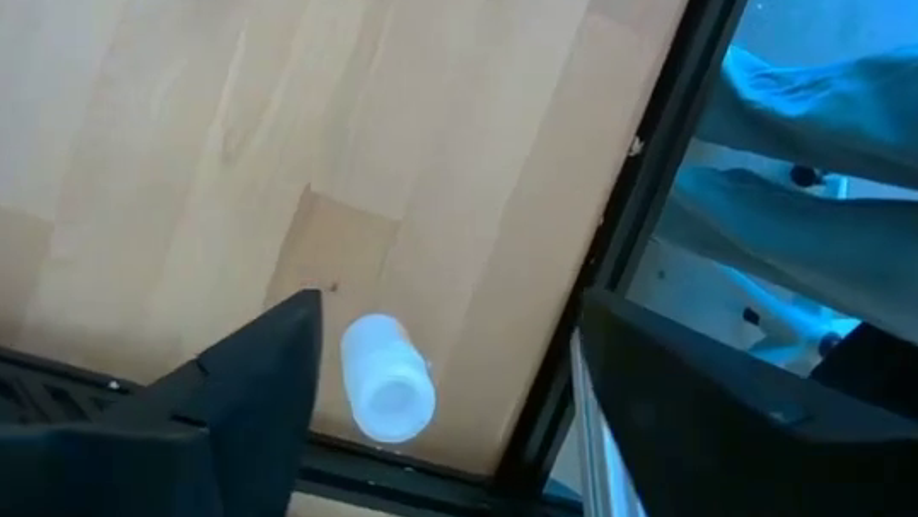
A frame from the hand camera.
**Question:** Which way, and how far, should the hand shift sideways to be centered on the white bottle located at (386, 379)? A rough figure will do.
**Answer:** Left: 14 mm

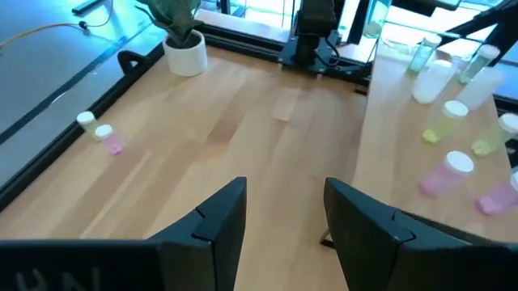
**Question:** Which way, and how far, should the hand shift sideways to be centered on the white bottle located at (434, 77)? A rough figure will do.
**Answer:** Right: 246 mm

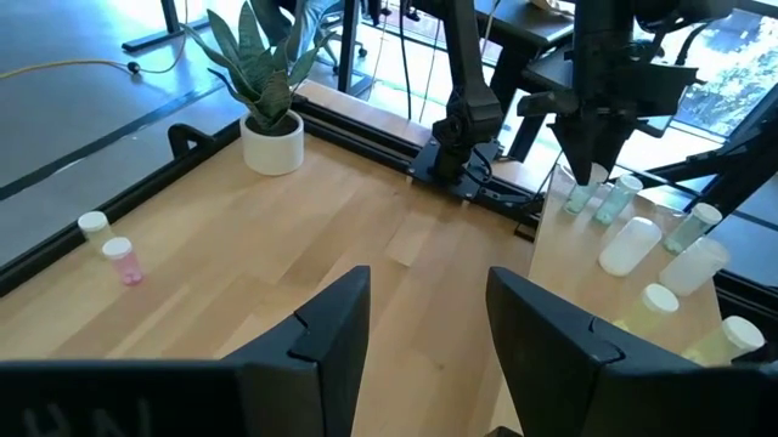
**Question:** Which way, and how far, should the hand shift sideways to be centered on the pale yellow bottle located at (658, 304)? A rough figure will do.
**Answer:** Right: 206 mm

